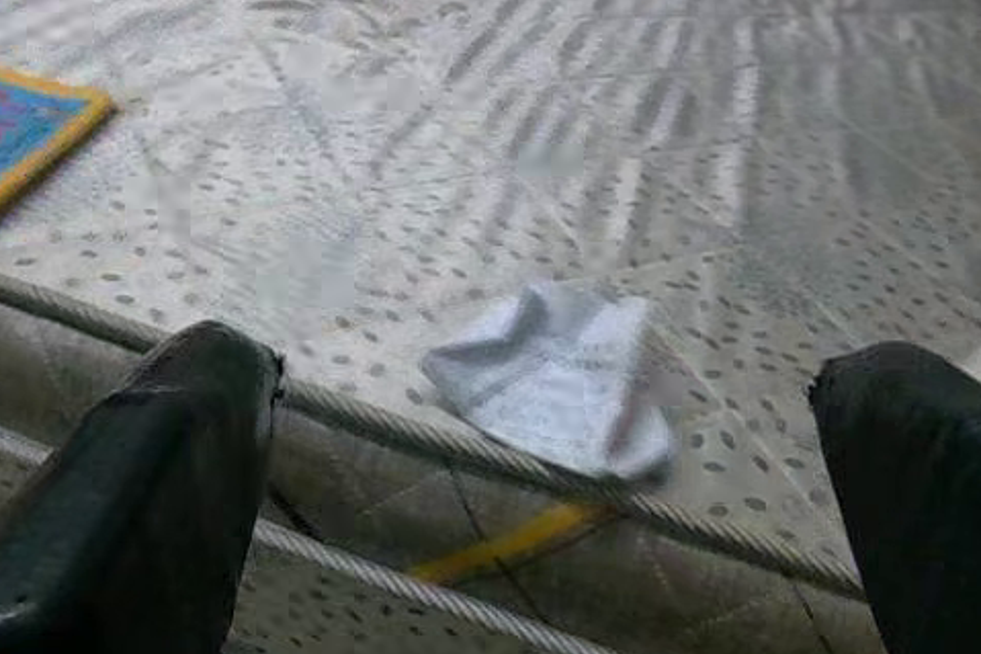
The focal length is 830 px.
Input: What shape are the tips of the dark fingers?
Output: The tips are rounded and blunt.
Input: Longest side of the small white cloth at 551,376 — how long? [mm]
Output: 119 millimetres.
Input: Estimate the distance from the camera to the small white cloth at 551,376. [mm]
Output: 358 millimetres.
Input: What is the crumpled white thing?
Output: It looks like a small piece of cloth.
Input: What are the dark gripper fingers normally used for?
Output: They are used for grasping and holding objects.
